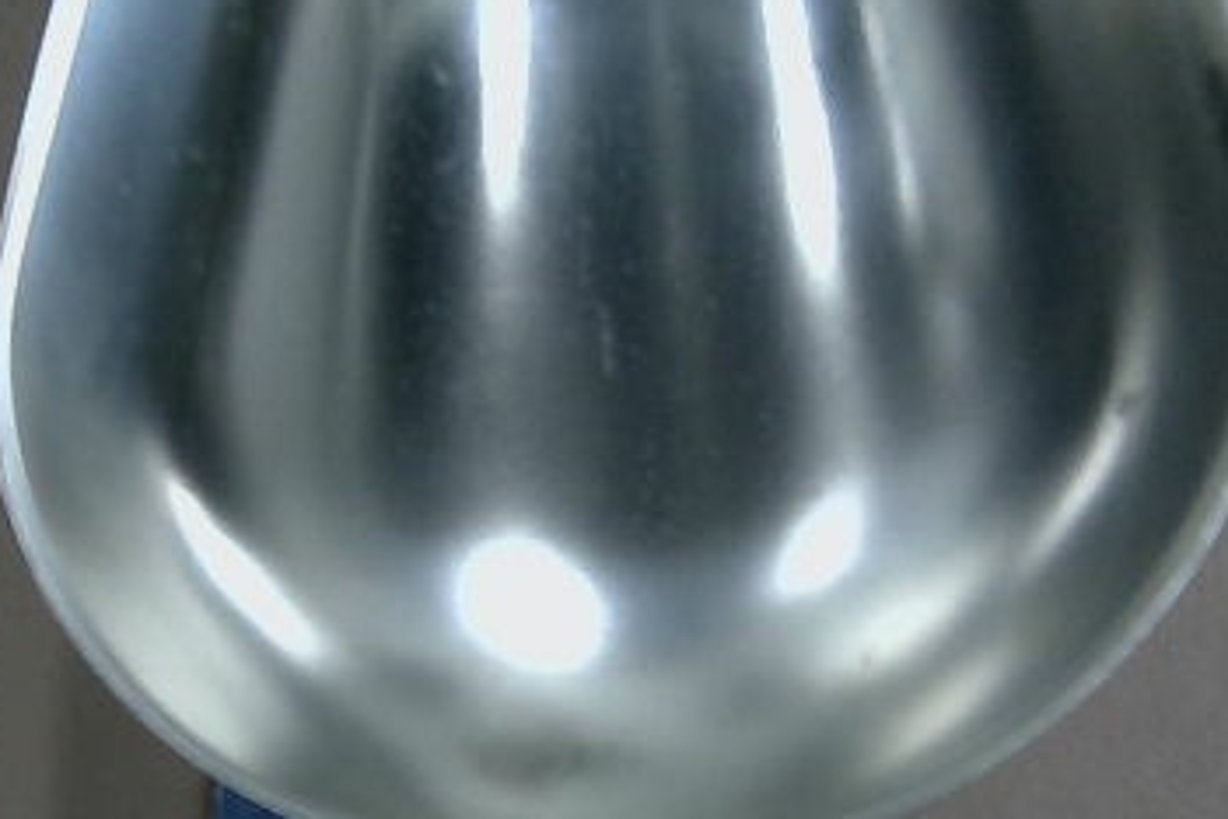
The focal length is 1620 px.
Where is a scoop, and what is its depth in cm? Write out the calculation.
Pixel: (627, 302)
Opposite edges: (82, 651), (1128, 651)
Apparent size = 1128 - 82 = 1046 px
Physical size ≈ 8.7 cm
Depth = focal length × physical size / apparent size = 1620 × 8.7 / 1046 = 13.5 cm
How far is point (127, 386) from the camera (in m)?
0.14
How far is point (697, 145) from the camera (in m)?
0.14
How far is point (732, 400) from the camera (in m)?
0.14
